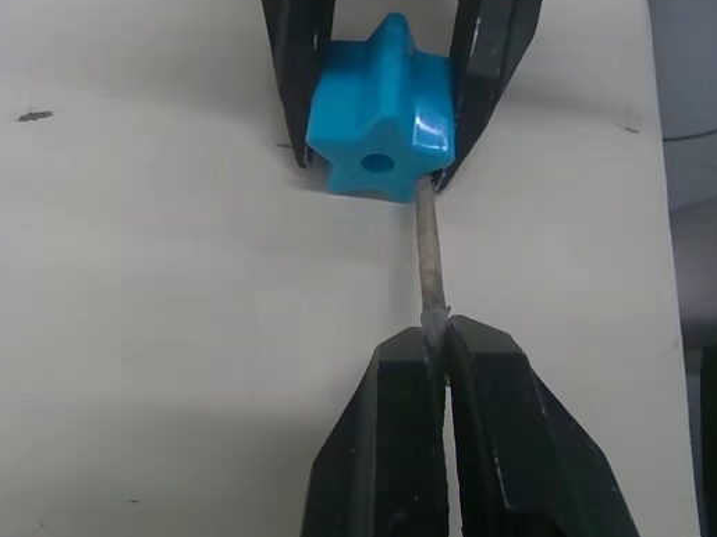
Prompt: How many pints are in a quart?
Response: Two pints.

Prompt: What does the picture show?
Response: Black gripper fingers hold a thin greyish-brown rod-like piece next to a blue star-shaped block with a hole, which is held by another pair of black fingers over a white surface.

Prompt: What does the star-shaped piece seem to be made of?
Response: Shiny plastic, it seems.

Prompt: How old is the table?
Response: Can't tell from the photo.

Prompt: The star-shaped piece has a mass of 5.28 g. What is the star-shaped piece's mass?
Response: Its mass is 5.28 g.

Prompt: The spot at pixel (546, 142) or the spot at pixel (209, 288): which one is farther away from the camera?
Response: spot at pixel (546, 142)

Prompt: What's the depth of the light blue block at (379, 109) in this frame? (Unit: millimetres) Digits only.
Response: 113

